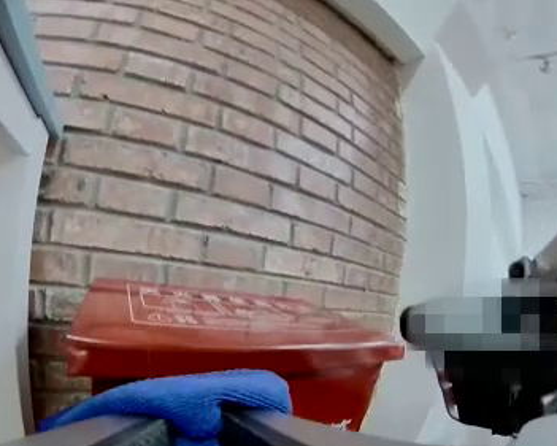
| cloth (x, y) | 191,419 |
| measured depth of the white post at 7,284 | 15 cm |
